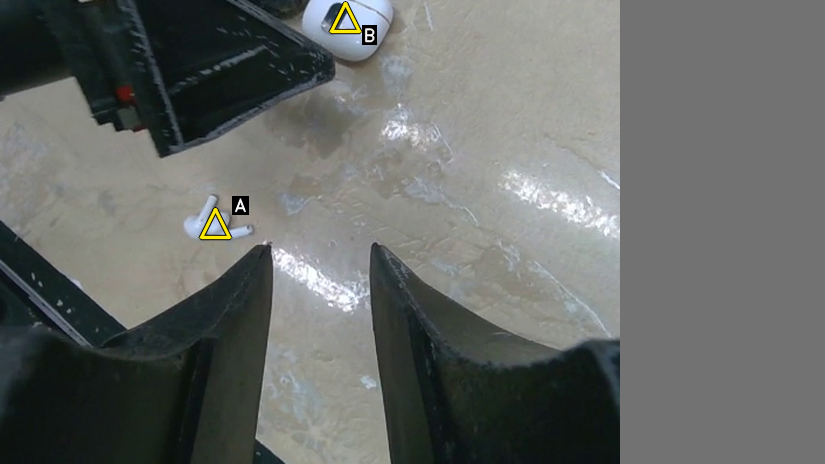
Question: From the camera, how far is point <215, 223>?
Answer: 29.8 centimetres.

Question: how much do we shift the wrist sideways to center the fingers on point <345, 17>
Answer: Right 1.4 centimetres.

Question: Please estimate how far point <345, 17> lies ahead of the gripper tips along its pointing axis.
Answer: 16.9 centimetres.

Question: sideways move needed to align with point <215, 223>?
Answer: Left 6.9 centimetres.

